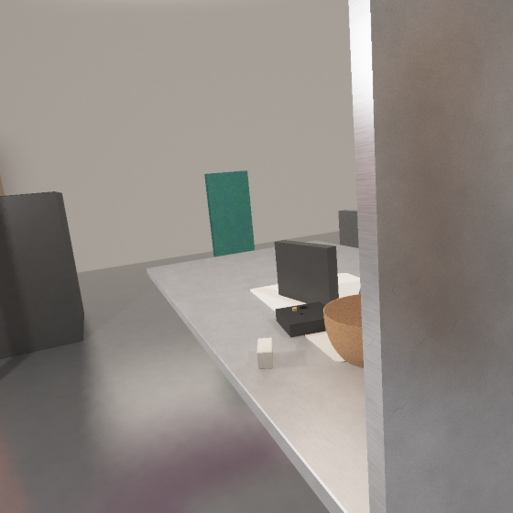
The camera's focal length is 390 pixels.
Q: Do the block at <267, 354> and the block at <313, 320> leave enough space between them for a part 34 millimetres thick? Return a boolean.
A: True
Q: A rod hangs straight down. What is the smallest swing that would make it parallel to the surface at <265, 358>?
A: Around 0°
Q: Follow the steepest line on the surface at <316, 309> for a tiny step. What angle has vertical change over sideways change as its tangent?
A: Around 0°
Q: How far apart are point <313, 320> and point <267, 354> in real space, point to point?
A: Around 168 millimetres
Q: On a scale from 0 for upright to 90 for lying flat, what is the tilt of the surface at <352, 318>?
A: Around 16°
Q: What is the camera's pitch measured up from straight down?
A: Around 79°
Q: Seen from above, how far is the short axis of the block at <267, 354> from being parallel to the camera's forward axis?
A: Around 88°
